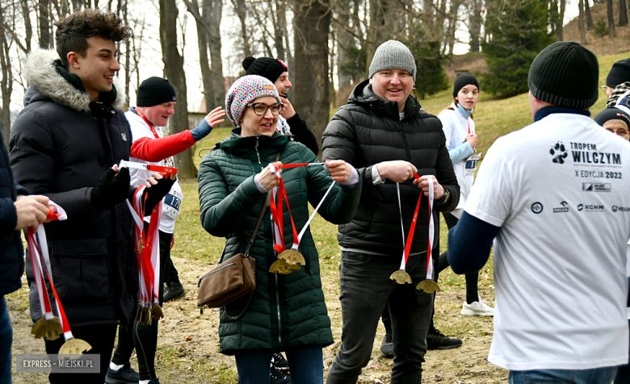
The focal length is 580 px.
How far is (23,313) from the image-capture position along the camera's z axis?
266 inches

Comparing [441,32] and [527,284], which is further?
[441,32]

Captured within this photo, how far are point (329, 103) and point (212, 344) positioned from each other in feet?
33.6

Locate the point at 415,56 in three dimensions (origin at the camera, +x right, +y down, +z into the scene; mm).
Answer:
(4669, -6319, 26969)

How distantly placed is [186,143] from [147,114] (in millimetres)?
1532

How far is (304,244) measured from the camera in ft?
10.1

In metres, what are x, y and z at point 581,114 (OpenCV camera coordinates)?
(1.07, -0.31, 2.32)

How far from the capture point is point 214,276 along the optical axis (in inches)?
114

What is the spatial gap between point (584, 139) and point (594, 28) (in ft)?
134

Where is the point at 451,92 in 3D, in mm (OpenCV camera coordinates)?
(7600, -5571, 32438)

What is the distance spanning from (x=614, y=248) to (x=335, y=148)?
167 centimetres

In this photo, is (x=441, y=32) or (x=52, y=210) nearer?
(x=52, y=210)

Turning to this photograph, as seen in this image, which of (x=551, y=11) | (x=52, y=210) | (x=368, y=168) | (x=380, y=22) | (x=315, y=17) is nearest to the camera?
(x=52, y=210)

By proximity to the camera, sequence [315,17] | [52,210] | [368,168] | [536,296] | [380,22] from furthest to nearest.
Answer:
[380,22]
[315,17]
[368,168]
[52,210]
[536,296]

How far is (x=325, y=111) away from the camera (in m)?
14.7

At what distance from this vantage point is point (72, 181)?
2953 millimetres

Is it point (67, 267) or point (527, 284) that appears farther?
point (67, 267)

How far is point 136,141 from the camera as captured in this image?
11.9 feet

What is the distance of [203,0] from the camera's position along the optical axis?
25781 millimetres

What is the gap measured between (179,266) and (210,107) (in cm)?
1964

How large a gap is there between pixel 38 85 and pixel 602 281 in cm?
276

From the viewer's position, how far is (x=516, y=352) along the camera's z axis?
223 cm

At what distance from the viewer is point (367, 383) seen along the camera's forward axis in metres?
4.48
